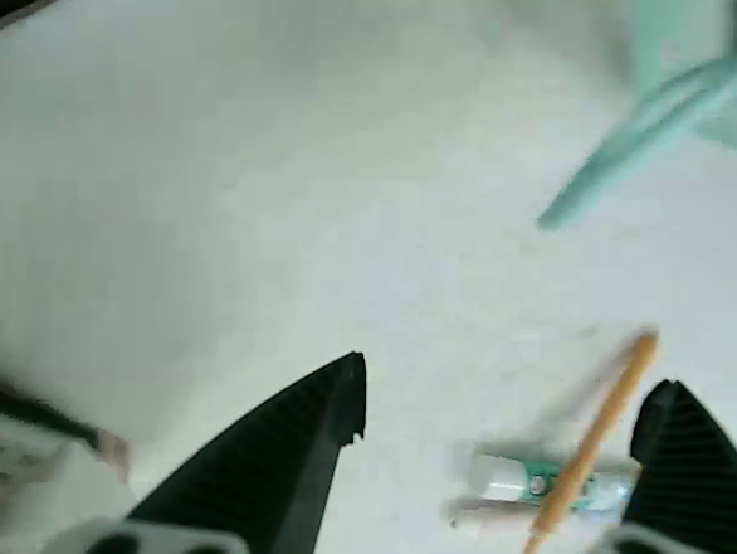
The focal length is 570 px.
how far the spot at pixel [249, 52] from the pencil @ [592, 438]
About 24.3 cm.

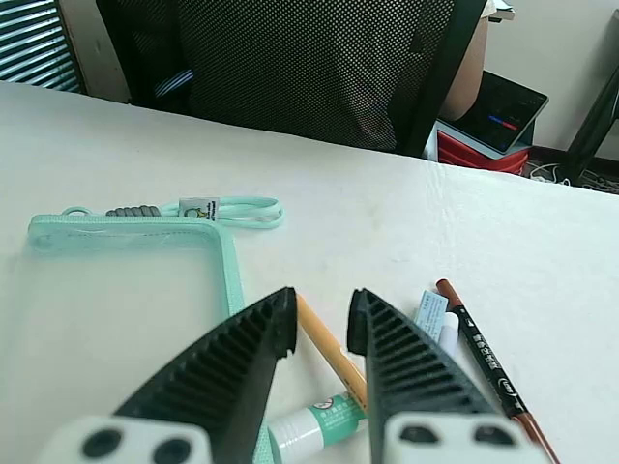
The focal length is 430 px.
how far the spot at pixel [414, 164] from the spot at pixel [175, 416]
About 37.8 cm.

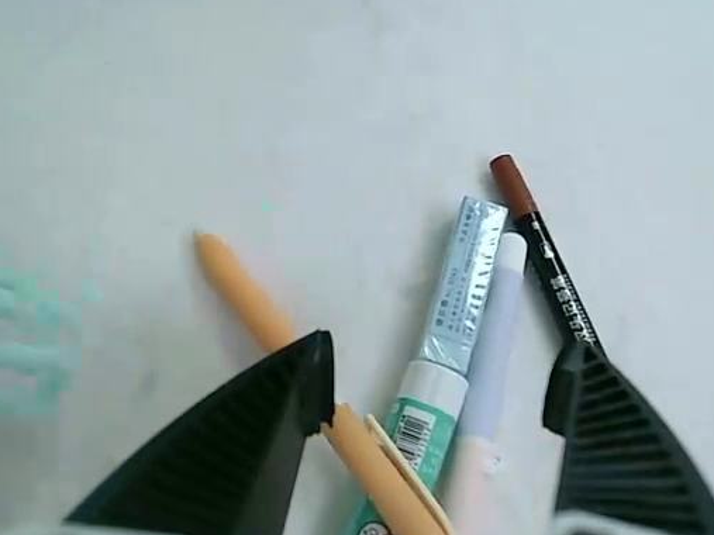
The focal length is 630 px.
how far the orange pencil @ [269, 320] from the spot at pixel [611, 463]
About 12.6 cm.

